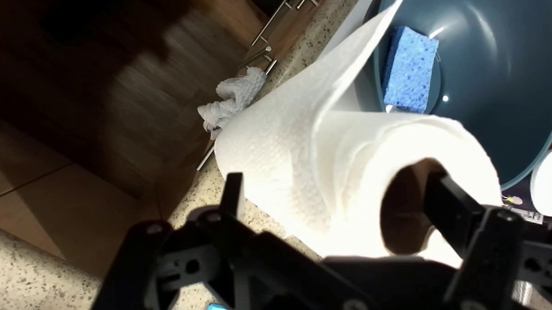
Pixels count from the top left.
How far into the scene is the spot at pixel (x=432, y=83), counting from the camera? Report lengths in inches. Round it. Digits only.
19
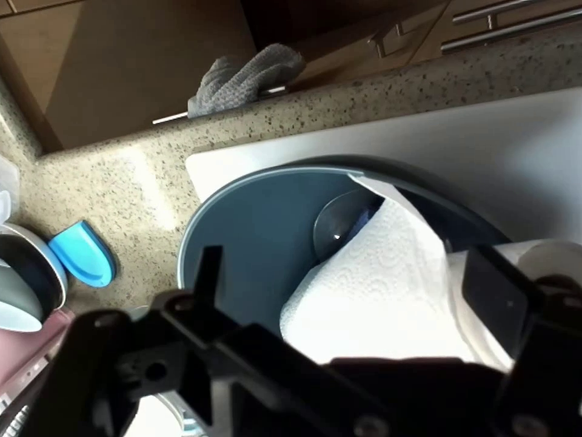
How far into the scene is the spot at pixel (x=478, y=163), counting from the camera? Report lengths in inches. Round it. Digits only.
14
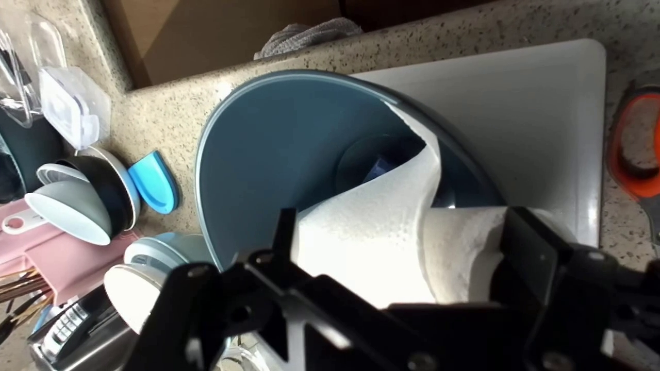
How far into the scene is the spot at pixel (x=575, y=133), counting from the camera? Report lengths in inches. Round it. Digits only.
11
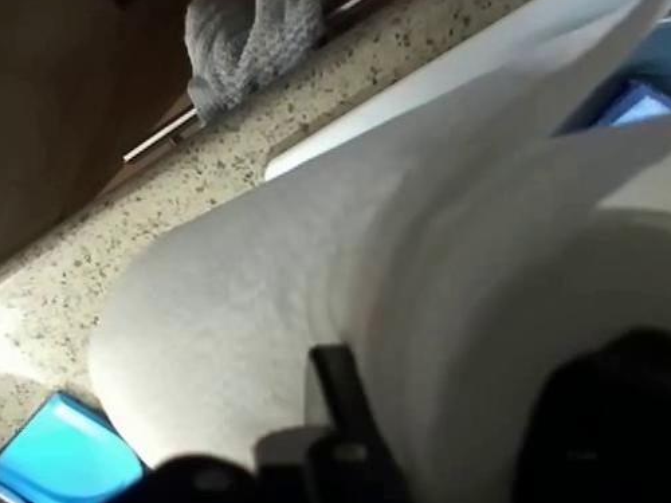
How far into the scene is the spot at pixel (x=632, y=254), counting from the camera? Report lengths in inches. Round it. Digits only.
6
